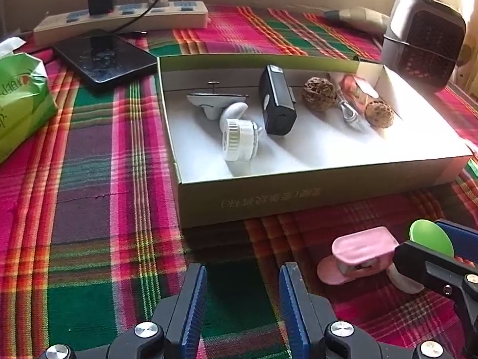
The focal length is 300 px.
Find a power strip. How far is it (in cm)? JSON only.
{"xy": [53, 29], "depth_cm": 30.8}
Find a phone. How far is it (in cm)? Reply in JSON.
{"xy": [105, 60], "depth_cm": 26.8}
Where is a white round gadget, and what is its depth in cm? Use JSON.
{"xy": [241, 135], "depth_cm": 18.3}
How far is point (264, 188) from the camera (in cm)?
15.4
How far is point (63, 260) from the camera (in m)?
0.140
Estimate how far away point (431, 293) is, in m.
0.154
